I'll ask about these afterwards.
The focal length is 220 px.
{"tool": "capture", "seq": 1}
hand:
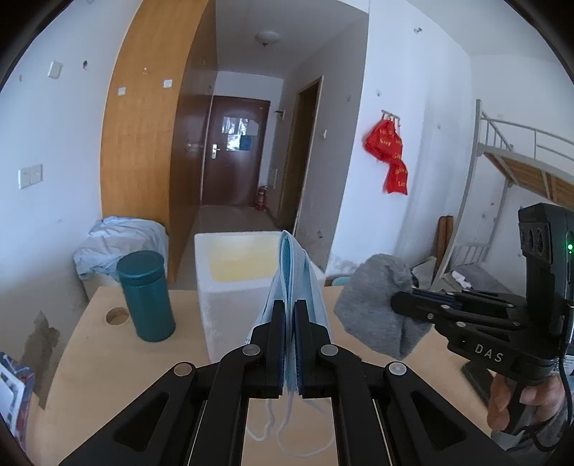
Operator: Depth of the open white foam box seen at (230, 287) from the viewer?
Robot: 25 cm
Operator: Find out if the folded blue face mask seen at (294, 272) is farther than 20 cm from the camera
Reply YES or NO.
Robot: NO
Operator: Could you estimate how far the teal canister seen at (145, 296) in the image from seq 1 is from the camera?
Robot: 28 cm
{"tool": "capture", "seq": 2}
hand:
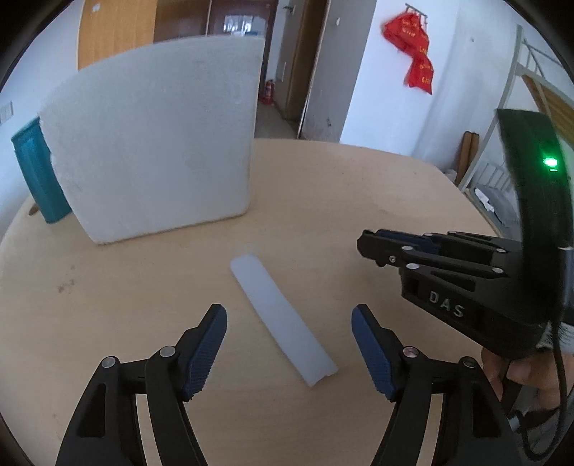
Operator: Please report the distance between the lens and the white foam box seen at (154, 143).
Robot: 12 cm
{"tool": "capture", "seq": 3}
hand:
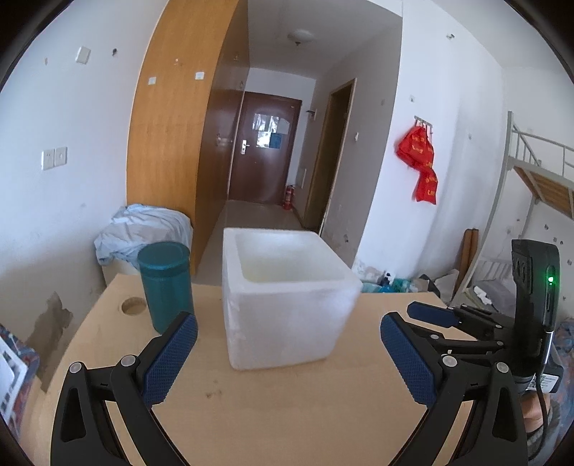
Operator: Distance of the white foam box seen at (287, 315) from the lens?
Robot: 26 cm
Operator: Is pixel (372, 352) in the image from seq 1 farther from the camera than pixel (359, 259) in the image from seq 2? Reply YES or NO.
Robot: YES
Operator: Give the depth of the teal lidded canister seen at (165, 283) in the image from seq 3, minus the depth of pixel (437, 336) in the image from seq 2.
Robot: 12 cm
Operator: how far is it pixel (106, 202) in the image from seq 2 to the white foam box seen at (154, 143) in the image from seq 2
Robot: 7 cm
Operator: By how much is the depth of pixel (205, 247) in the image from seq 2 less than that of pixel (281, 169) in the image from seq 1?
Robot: 295 cm
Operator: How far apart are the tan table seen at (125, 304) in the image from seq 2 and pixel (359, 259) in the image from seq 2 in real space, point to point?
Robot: 20 cm
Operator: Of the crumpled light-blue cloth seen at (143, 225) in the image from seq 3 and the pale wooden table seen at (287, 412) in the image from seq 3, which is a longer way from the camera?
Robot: The crumpled light-blue cloth
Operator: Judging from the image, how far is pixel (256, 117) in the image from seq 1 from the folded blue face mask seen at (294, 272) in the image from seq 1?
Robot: 401 cm
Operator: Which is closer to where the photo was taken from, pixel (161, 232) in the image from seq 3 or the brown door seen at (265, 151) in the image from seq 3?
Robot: Pixel (161, 232) in the image from seq 3
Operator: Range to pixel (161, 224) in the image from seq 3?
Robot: 122 cm
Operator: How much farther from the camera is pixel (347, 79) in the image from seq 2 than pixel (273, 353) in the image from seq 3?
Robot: 84 cm
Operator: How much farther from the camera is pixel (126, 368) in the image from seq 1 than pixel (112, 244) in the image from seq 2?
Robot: 8 cm
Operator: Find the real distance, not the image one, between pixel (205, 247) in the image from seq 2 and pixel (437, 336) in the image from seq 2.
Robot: 22 cm
